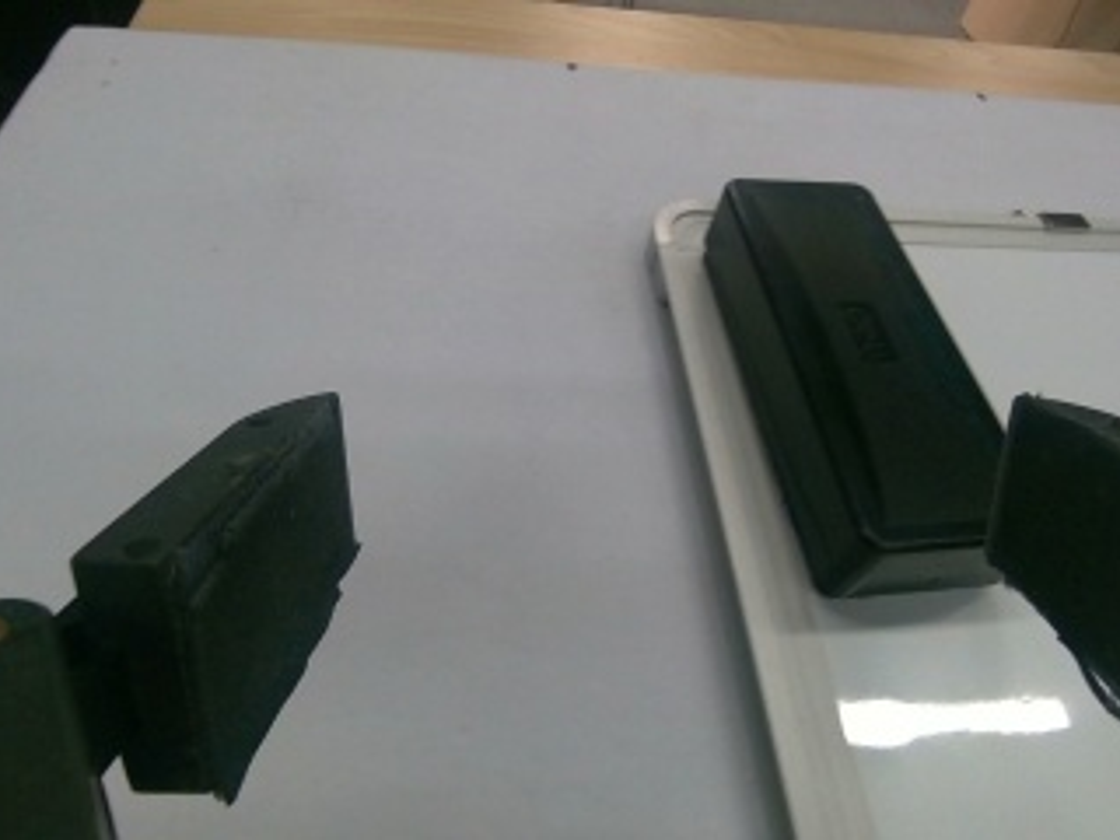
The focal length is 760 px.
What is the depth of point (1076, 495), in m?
0.087
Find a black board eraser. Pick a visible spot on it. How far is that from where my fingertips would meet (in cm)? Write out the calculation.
Where the fingertips would meet: at (659, 433), depth ≈ 11.2 cm
Black board eraser: at (876, 425), depth ≈ 17.9 cm
Ahead = object depth − fingertip depth = 17.9 − 11.2 = 6.7 cm
Right of the fingertips ≈ 5.7 cm
Down from the fingertips ≈ -0.1 cm
Straight-line distance = √(ahead² + right² + down²) = √(6.7² + 5.7² + (-0.1)²) = 8.8 cm
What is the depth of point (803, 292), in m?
0.204
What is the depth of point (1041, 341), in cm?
25.0
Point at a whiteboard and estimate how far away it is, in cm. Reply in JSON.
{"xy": [922, 684], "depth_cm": 17.6}
